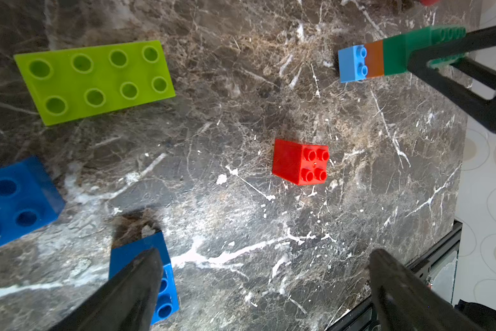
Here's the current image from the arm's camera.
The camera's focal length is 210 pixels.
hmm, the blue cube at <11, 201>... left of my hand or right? Left.
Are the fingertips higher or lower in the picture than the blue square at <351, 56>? Lower.
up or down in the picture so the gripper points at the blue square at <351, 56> Up.
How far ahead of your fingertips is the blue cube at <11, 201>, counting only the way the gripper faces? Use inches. Approximately 0.6 in.
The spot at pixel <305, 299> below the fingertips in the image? Yes.
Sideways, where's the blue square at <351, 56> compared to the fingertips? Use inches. 3.5 in to the right.
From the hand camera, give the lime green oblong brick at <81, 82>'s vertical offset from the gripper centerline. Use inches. 2.5 in up.
